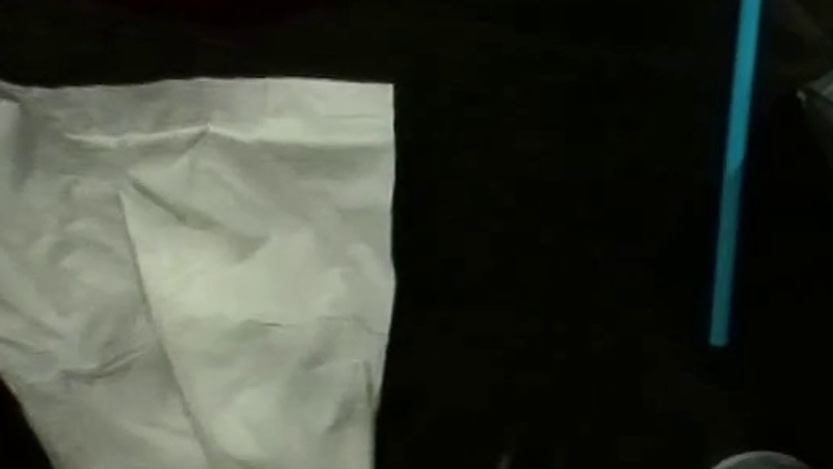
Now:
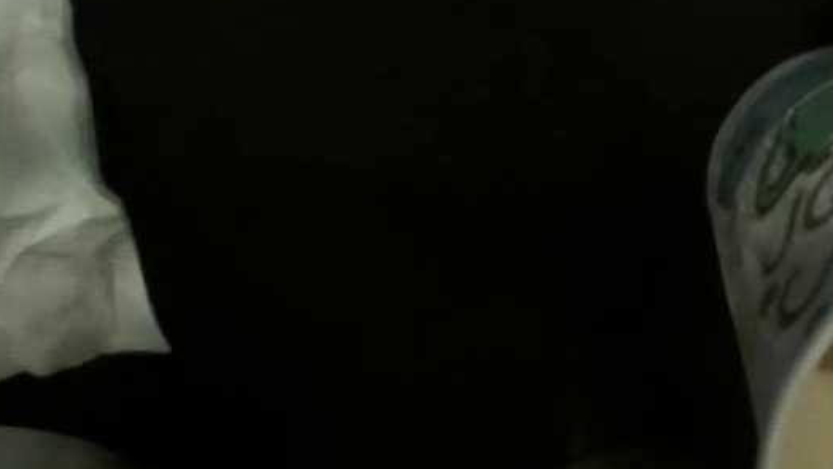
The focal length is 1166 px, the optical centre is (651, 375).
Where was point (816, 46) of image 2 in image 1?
[754, 450]
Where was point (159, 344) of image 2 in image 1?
out of view
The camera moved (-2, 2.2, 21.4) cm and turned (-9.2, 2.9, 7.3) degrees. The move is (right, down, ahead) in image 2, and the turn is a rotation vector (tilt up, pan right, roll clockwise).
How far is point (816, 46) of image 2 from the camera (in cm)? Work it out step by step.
Match in image 1: (754, 450)
Lens distortion: small
Without the rotation = (754, 450) rotated by (9.2, -2.9, -7.3) degrees = (692, 253)
Parallax in y = 253 - 46 = 207 px
Pixels from centre = 253 - 375 = -122 px
Depth = (focal length · move down - pixels from centre · move ahead) / parallax = (1166 · 2.2 - (-122) · 21.4) / 207 = (2565.2 - (-2610.8)) / 207 = 5176 / 207 = 25.0 cm
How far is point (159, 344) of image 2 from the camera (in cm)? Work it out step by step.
Match in image 1: out of view, so can't triangulate
Estimated depth ≈ 26.3 cm
